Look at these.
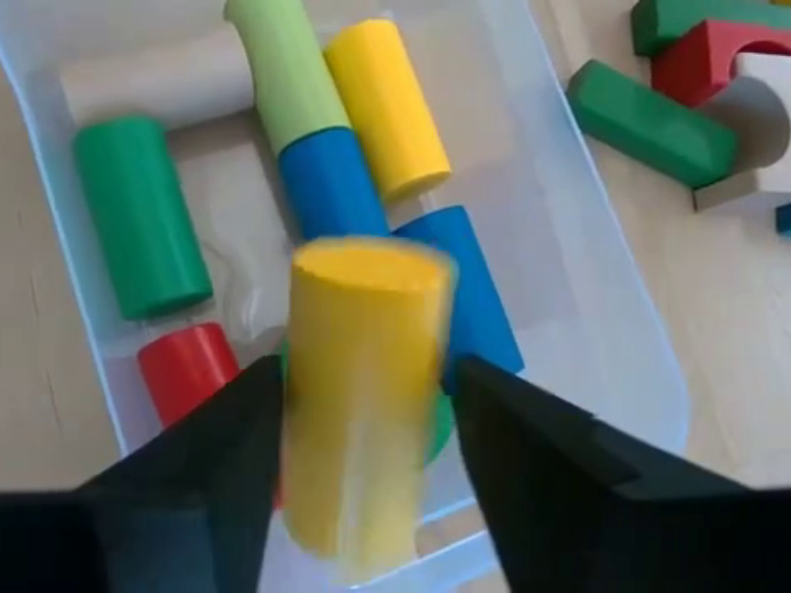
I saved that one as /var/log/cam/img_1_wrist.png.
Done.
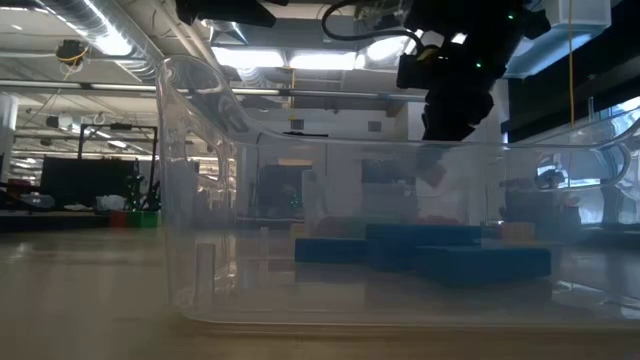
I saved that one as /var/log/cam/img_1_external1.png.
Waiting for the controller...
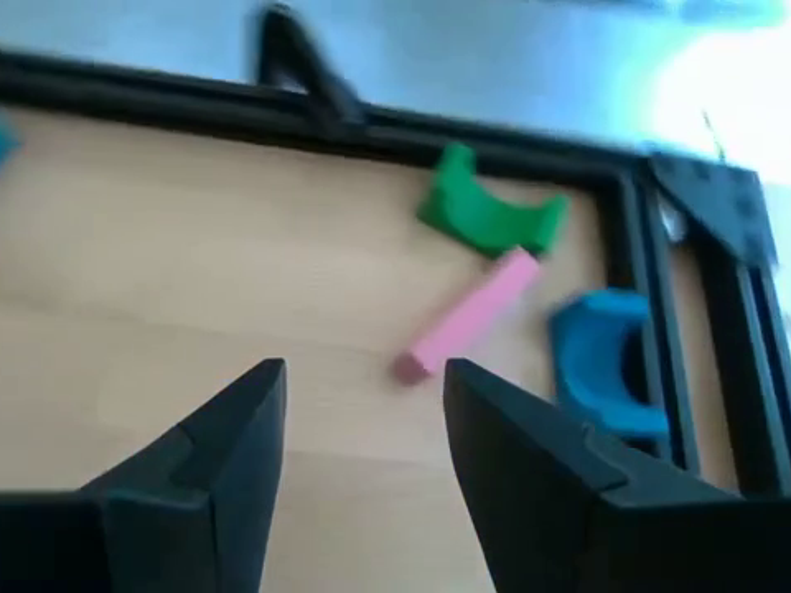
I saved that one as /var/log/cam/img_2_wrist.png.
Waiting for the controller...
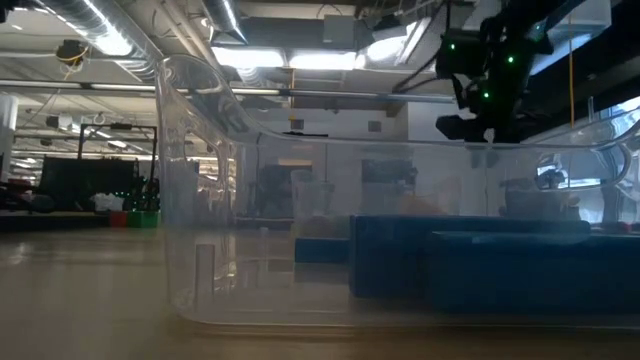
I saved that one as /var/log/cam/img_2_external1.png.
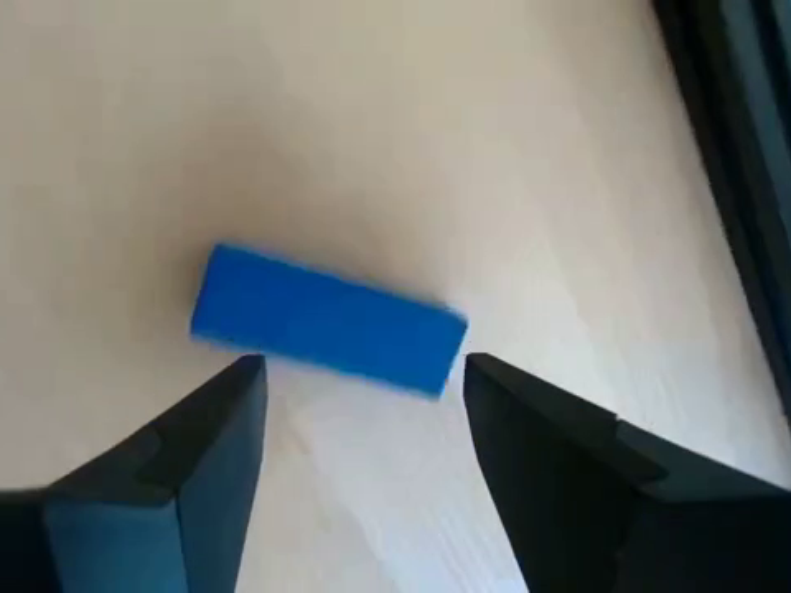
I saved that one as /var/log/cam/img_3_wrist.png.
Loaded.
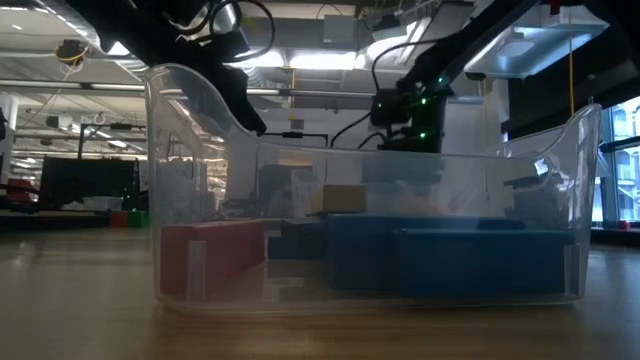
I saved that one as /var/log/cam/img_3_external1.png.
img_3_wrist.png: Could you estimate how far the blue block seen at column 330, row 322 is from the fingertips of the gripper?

Distance from the fingertips to the blue block seen at column 330, row 322: 36 millimetres.

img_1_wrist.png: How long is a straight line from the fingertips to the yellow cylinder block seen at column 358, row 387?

The separation between the fingertips and the yellow cylinder block seen at column 358, row 387 measures 25 millimetres.

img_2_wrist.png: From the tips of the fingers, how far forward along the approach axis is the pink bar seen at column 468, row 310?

The forward distance from the fingertips along the approach axis to the pink bar seen at column 468, row 310 is 121 millimetres.

